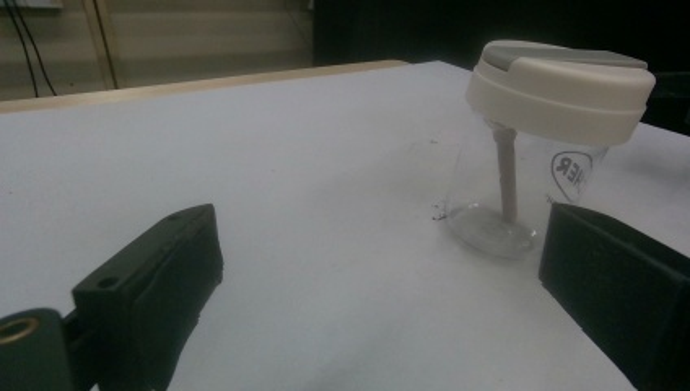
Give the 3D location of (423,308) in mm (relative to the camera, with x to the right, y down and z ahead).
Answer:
(41, 59, 183)

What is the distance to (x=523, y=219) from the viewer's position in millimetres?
200

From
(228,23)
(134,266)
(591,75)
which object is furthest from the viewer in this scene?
(228,23)

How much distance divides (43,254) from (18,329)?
0.171 m

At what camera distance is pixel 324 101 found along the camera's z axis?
0.416 metres

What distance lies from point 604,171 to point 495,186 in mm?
233

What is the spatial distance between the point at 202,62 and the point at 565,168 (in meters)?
1.612

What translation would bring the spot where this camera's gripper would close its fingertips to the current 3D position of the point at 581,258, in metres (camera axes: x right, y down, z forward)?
(0.043, 0.006, -0.036)

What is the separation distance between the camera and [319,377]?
148 millimetres

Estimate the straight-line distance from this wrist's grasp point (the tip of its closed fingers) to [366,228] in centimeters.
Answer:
12.0

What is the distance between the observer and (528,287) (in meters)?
0.205

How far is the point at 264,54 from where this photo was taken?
1691mm

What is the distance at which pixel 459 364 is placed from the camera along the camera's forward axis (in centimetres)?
16.0

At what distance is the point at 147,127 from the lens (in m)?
0.312

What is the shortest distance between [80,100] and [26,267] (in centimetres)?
29.7

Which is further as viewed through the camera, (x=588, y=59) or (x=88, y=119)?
(x=88, y=119)

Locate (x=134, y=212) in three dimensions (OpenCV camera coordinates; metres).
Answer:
(-0.131, 0.010, 0.218)

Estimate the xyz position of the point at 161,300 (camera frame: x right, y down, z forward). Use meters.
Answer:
(-0.035, 0.020, 0.067)

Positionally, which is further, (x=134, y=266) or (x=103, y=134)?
(x=103, y=134)

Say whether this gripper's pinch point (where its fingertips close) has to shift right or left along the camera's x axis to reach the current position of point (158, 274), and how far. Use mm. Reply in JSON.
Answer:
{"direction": "left", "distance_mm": 45}

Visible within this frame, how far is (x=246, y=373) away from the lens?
145 mm

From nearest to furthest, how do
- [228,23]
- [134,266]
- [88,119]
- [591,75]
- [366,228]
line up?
[134,266] < [591,75] < [366,228] < [88,119] < [228,23]

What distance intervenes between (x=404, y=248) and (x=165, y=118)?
25.8 centimetres

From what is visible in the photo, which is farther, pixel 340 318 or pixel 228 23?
pixel 228 23

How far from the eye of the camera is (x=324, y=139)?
334 mm

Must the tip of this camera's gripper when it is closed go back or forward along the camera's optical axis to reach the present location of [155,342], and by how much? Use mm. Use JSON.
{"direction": "back", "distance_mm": 49}

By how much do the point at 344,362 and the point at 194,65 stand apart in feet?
5.251
